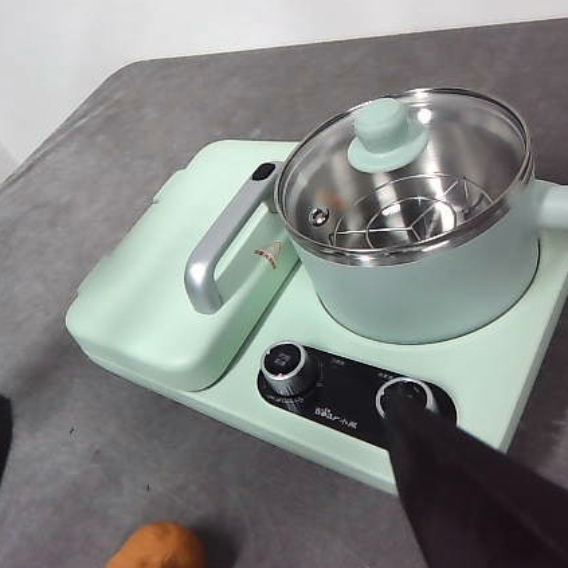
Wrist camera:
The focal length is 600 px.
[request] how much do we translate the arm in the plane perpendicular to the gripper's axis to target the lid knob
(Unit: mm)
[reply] Roughly 116 millimetres right and 13 millimetres up.
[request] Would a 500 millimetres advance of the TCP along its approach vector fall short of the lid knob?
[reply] No.
